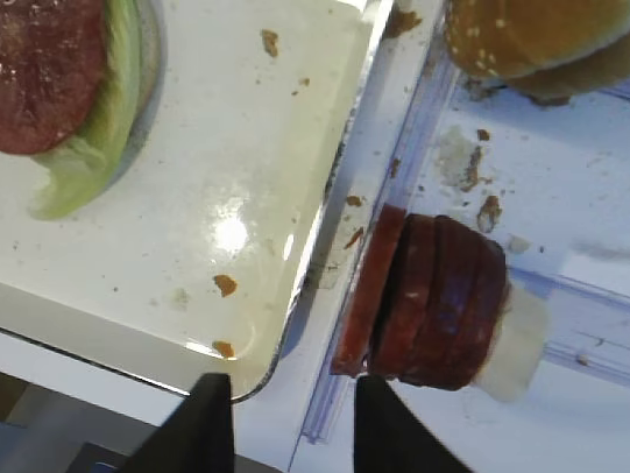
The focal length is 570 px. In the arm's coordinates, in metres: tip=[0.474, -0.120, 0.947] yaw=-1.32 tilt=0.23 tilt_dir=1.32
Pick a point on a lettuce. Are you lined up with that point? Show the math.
Lettuce: pixel (83, 166)
Where the gripper would land: (350, 241)
Offset right in the picture ≈ -0.106 m
Offset up in the picture ≈ 0.032 m
Picture right, in the arm's axes = (cos(yaw), sin(yaw)) = (cos(-1.32), sin(-1.32)) = (0.248, -0.969)
Picture up, in the arm's axes = (-sin(yaw), cos(yaw)) = (0.969, 0.248)
Move = offset right × picture right + offset up × picture up = -0.106 × (0.248, -0.969) + 0.032 × (0.969, 0.248) = (0.005, 0.111) m
Goal = tip + move = (0.474, -0.120) + (0.005, 0.111) = (0.479, -0.009) m
Distance to move = √(0.005² + 0.111²) = 0.111 m
Lined up (within 0.02 m)? 0.111 ≥ 0.02, so no
